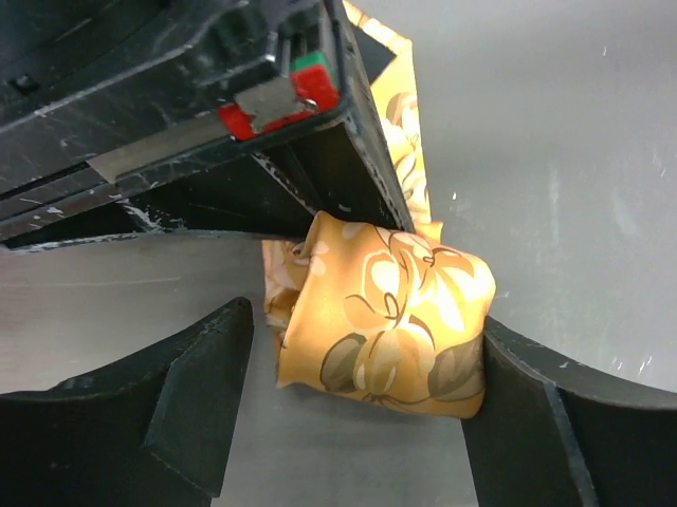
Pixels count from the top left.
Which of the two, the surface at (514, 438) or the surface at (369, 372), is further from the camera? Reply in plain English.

The surface at (369, 372) is the farther one.

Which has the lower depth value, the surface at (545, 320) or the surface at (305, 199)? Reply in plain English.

Closer: the surface at (305, 199)

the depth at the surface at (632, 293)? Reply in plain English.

Approximately 14.4 cm.

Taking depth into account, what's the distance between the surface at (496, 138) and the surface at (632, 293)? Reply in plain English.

Close to 7.3 cm.

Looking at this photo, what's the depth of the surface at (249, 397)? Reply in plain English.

I'd estimate 15.5 cm.

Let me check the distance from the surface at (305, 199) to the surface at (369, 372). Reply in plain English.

Close to 4.9 cm.

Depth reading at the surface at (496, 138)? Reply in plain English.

It's roughly 15.6 cm from the lens.

